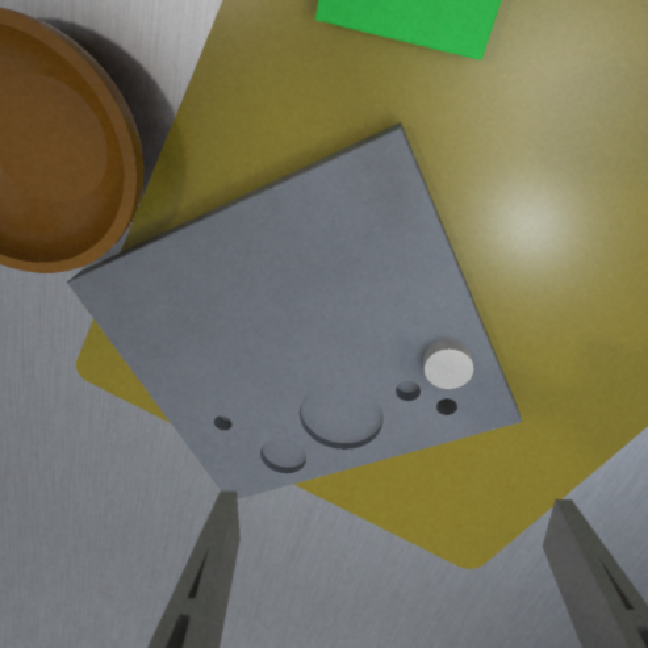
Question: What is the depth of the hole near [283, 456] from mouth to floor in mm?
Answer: 4

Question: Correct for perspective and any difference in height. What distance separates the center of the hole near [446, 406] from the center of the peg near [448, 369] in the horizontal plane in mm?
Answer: 26

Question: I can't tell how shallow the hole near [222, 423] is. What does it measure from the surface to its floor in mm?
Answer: 8

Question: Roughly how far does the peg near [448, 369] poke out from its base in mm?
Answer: 7

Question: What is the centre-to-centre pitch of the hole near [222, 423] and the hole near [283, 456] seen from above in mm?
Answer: 35

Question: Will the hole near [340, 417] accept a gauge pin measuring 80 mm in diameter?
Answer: No.

